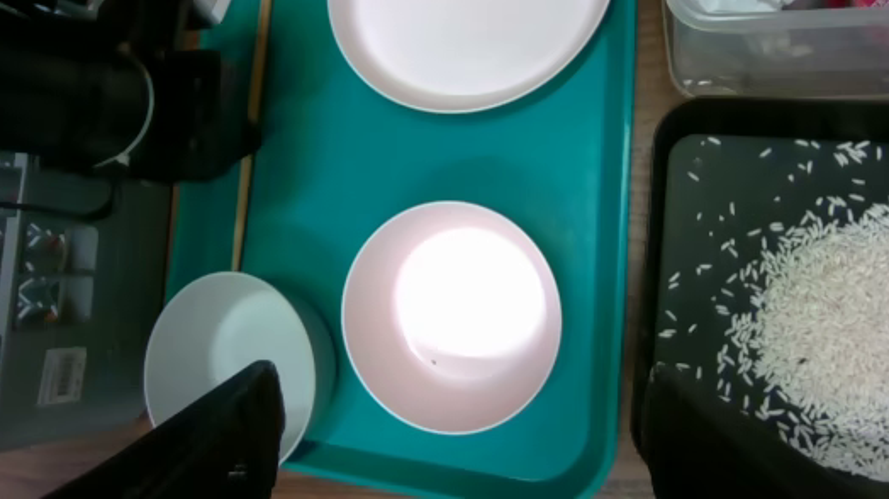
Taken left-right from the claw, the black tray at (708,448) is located 1.3in right.
